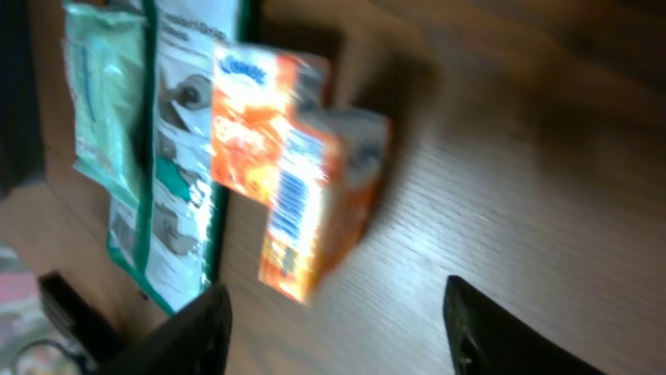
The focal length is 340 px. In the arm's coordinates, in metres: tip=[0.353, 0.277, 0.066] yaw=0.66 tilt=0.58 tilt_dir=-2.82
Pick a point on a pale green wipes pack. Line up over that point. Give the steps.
Pale green wipes pack: pixel (105, 30)
Going straight down, the gripper lands at: (415, 228)
Offset right in the image ≈ -0.191 m
Offset up in the image ≈ 0.099 m
Image right, in the arm's axes = (cos(yaw), sin(yaw)) = (cos(0.66), sin(0.66)) = (0.790, 0.613)
Image up, in the arm's axes = (-sin(yaw), cos(yaw)) = (-0.613, 0.790)
Move = offset right * image right + offset up * image up = -0.191 * (0.790, 0.613) + 0.099 * (-0.613, 0.790) = (-0.212, -0.039) m
New position = tip + move = (0.353, 0.277) + (-0.212, -0.039) = (0.141, 0.238) m
Distance to move = sqrt((-0.212)^2 + (-0.039)^2) = 0.216 m
Lined up to begin with (within 0.02 m)? 0.216 >= 0.02, so no
